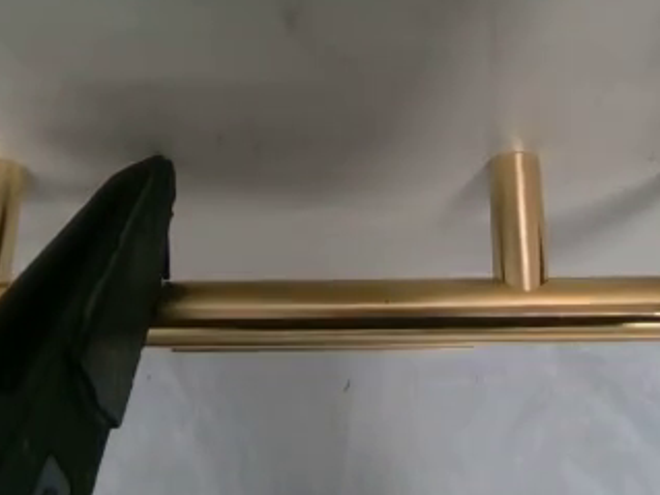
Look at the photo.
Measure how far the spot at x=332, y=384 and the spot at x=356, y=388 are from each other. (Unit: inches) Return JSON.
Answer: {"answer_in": 0.8}
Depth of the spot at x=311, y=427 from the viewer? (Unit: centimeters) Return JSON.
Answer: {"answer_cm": 52.0}
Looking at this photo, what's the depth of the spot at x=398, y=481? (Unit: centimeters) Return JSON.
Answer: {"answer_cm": 51.0}
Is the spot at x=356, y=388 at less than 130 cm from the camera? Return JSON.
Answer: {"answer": true}
